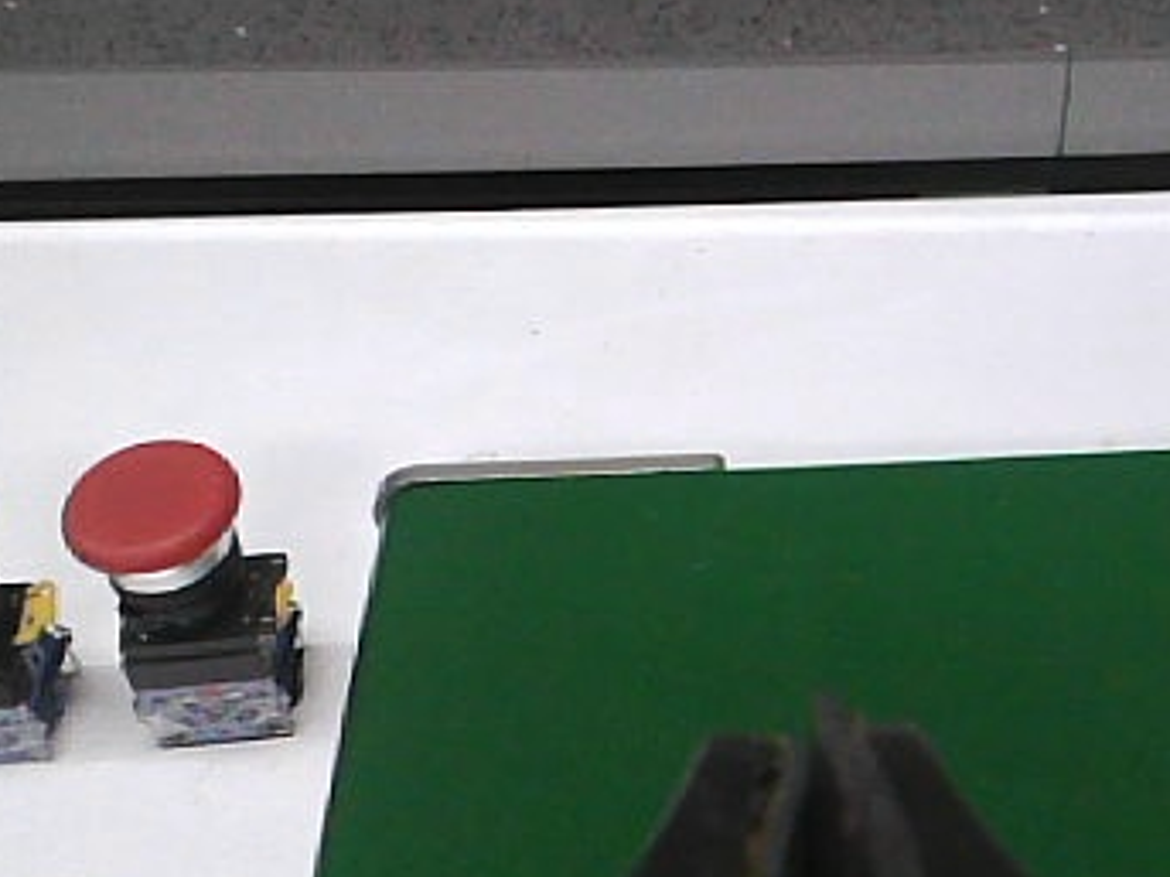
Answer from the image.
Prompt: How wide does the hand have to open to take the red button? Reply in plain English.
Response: Somewhere near 0.037 m.

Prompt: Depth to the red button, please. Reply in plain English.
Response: Roughly 0.374 m from the viewpoint.

